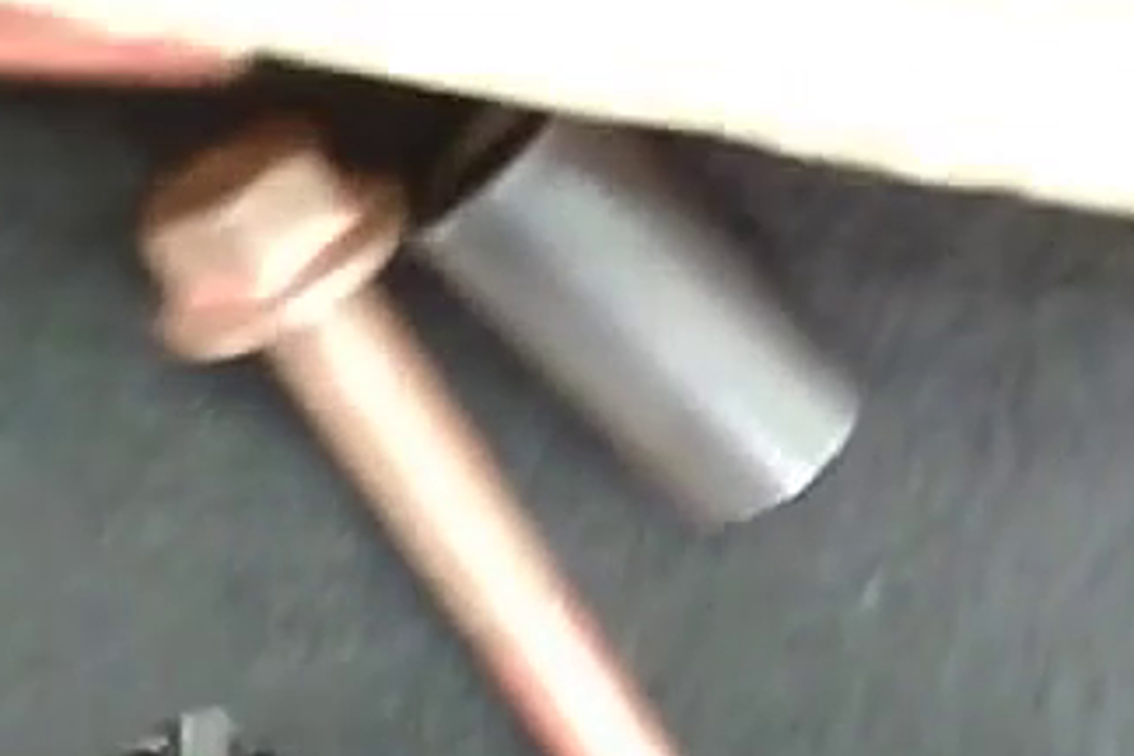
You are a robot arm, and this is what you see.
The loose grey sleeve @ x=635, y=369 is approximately 0.017 m in width.
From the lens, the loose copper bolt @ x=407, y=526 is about 0.127 m away.
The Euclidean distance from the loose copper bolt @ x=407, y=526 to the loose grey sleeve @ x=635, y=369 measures 0.022 m.
